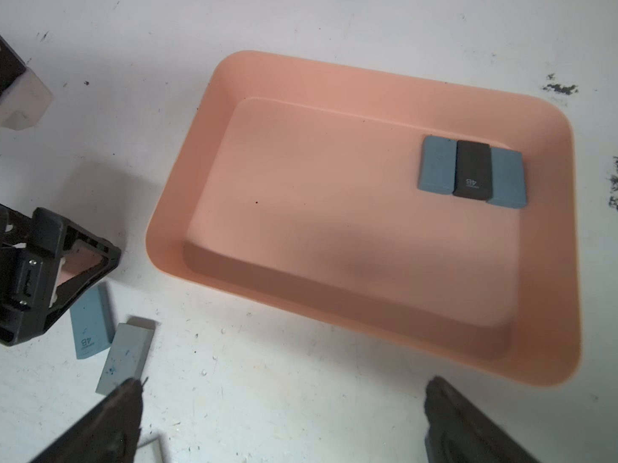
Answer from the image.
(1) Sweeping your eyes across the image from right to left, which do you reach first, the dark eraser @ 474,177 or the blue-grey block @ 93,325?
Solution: The dark eraser
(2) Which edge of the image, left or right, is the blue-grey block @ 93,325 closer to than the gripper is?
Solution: Left
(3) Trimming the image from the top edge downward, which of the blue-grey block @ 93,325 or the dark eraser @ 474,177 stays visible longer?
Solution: The blue-grey block
